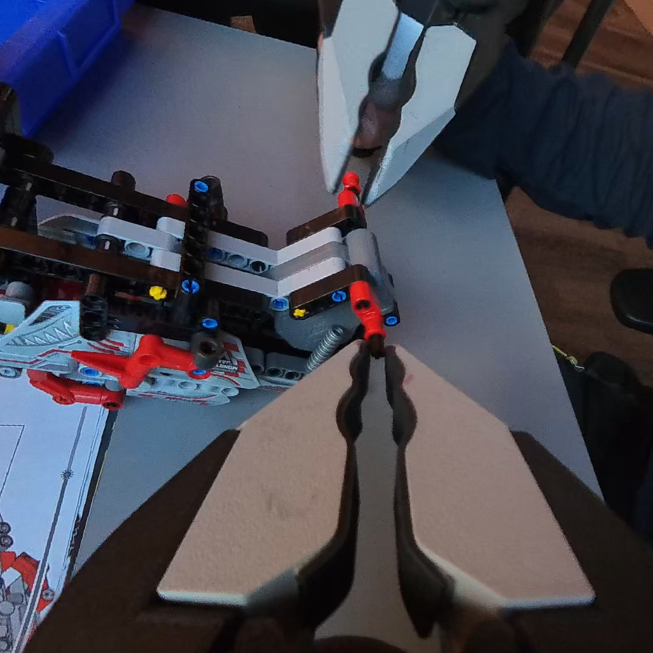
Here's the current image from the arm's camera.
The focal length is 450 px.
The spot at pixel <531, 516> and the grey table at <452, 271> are 240 mm apart.
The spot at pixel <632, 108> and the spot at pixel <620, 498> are 290 mm apart.
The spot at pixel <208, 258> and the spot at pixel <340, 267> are 47 mm apart.
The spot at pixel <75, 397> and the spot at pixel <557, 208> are 380 mm apart.
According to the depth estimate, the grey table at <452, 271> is 294 mm from the camera.
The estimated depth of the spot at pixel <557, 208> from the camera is 383 mm.
